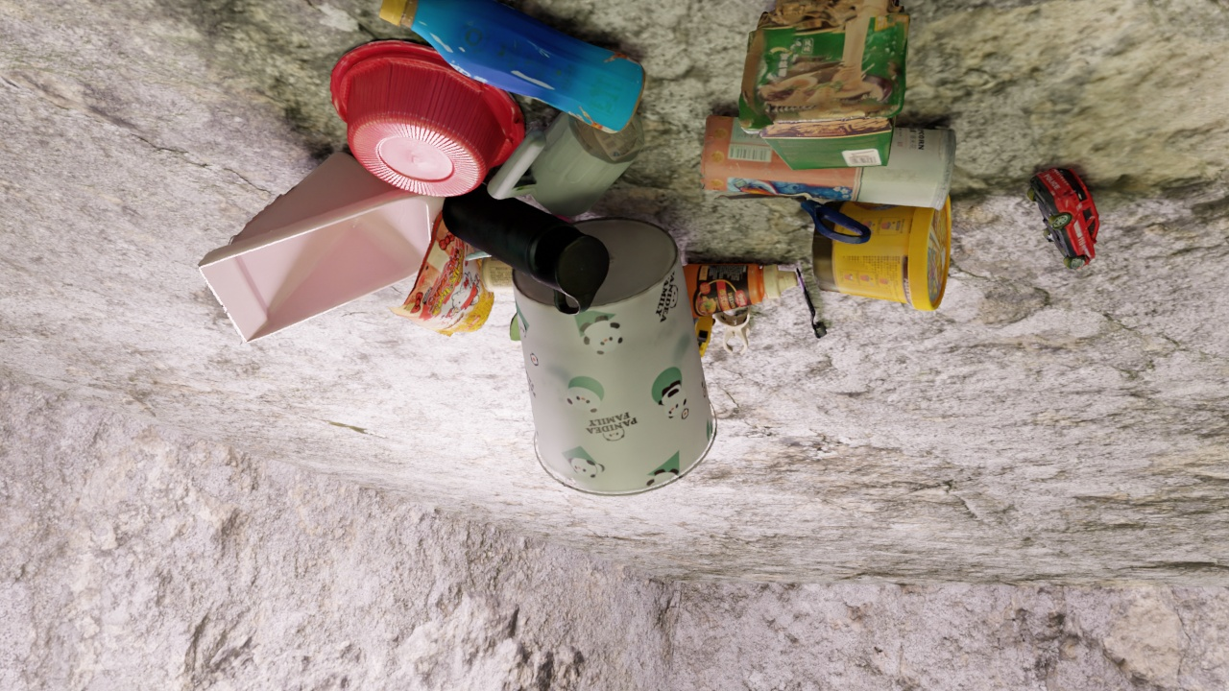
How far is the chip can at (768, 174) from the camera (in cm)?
79.1
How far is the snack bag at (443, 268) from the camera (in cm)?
107.6
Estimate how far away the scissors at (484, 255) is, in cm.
103.8
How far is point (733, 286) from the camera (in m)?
1.024
